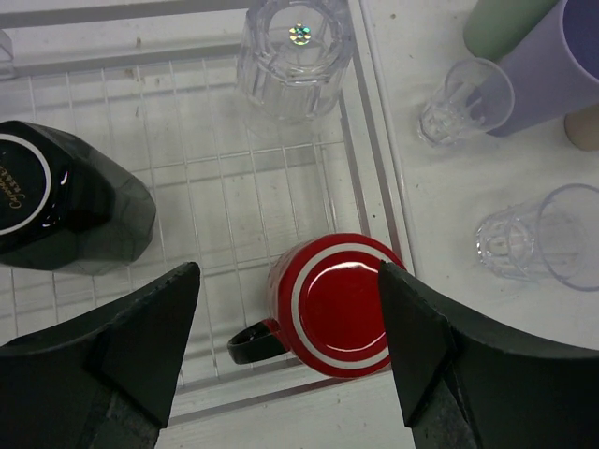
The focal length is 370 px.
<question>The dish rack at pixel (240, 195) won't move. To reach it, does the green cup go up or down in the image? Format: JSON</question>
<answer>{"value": "down"}</answer>
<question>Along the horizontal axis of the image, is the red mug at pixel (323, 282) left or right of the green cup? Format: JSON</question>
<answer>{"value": "left"}</answer>
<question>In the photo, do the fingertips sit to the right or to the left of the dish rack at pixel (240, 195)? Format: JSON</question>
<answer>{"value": "right"}</answer>
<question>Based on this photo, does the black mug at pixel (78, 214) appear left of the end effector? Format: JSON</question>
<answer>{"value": true}</answer>
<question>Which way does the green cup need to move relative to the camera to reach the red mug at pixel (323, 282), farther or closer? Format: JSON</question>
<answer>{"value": "closer"}</answer>
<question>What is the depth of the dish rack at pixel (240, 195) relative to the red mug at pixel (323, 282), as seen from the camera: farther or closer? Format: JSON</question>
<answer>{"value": "farther"}</answer>
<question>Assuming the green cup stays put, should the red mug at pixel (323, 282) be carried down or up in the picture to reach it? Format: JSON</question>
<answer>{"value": "up"}</answer>
